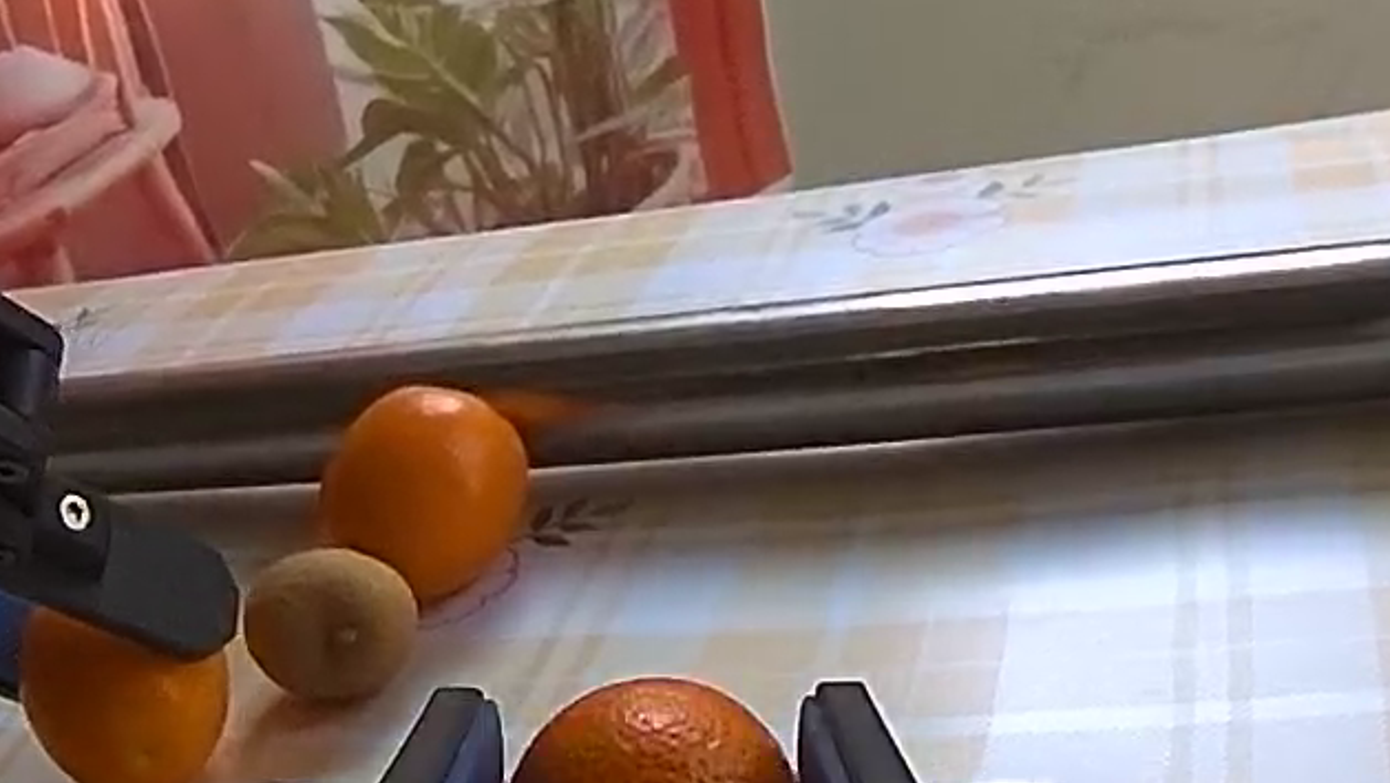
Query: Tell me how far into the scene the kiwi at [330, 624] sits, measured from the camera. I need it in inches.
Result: ~10.3 in
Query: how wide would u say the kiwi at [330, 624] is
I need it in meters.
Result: ~0.028 m
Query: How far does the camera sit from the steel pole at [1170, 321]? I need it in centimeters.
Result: ~27.1 cm
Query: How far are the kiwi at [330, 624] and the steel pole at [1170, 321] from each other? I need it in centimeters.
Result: ~14.9 cm
